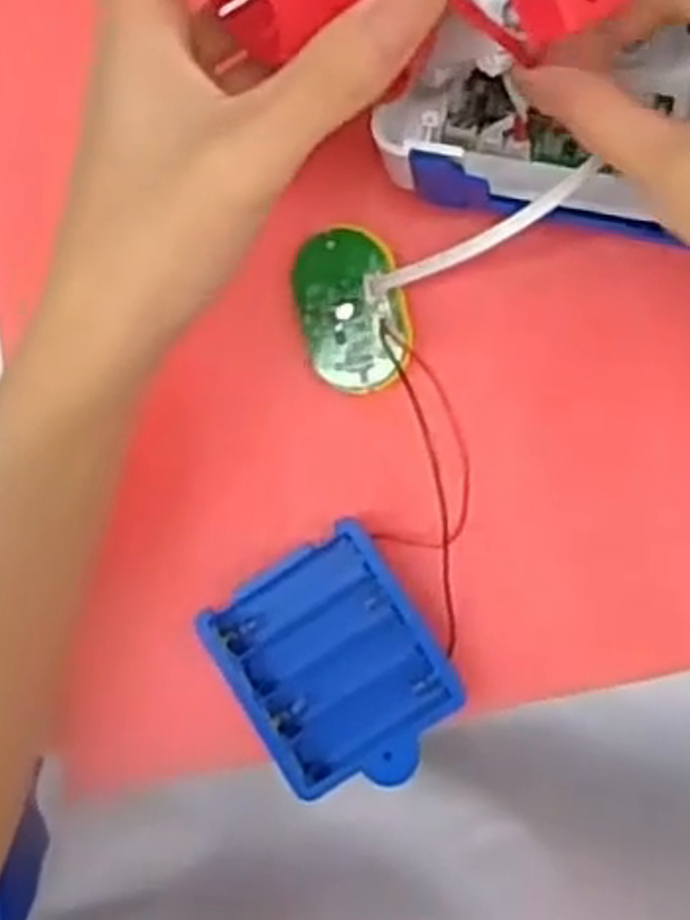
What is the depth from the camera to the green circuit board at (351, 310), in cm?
40.4
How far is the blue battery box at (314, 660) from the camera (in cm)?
40.7
